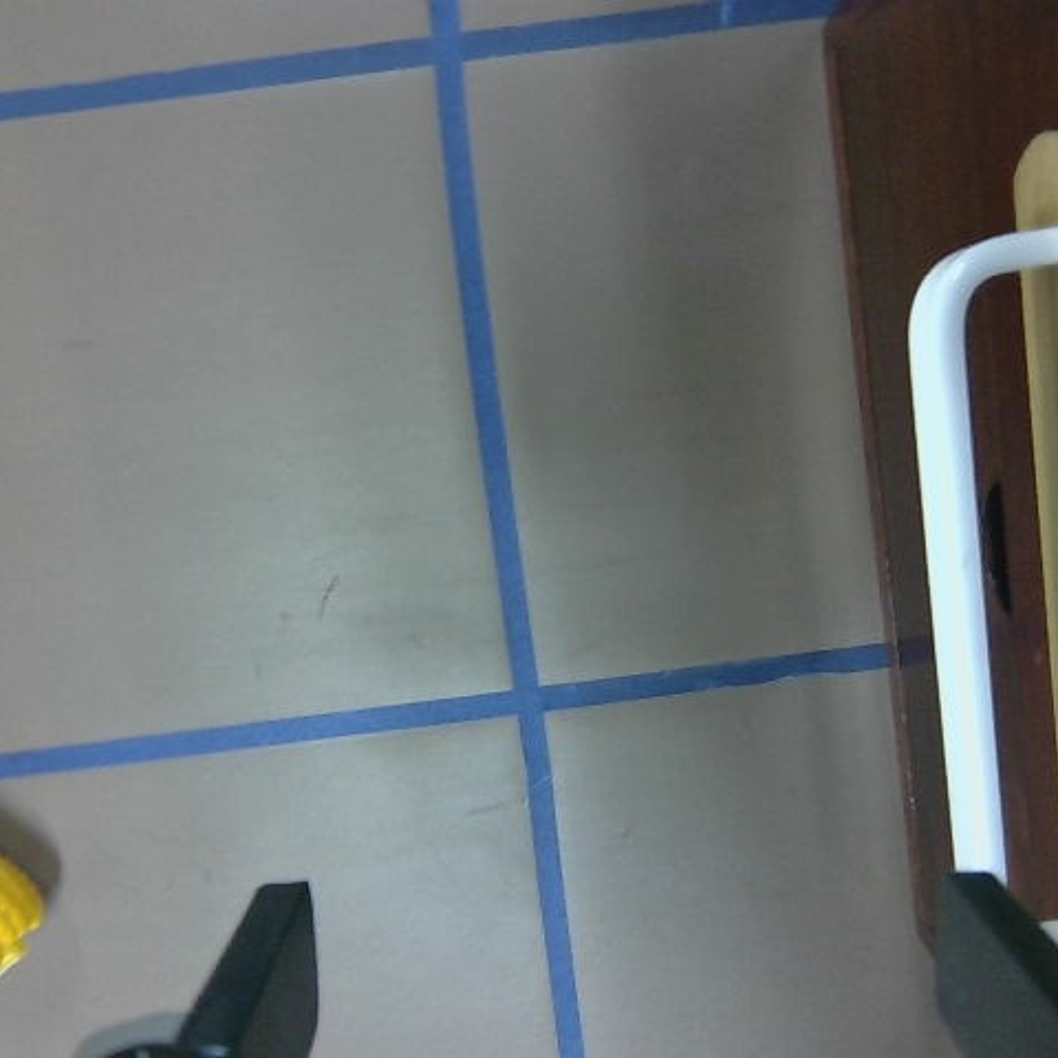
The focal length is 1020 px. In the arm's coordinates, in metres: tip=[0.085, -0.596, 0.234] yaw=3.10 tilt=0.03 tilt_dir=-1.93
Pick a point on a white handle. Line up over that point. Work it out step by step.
White handle: pixel (942, 298)
Going straight down, the gripper lands at: (570, 634)
Offset right in the image ≈ 0.074 m
Offset up in the image ≈ 0.101 m
Image right, in the arm's axes = (cos(yaw), sin(yaw)) = (cos(3.10), sin(3.10)) = (-0.999, 0.042)
Image up, in the arm's axes = (-sin(yaw), cos(yaw)) = (-0.042, -0.999)
Move = offset right × image right + offset up × image up = 0.074 × (-0.999, 0.042) + 0.101 × (-0.042, -0.999) = (-0.078, -0.098) m
Goal = tip + move = (0.085, -0.596) + (-0.078, -0.098) = (0.007, -0.694) m
Distance to move = √((-0.078)² + (-0.098)²) = 0.125 m
Lined up already (within 0.02 m)? 0.125 ≥ 0.02, so no
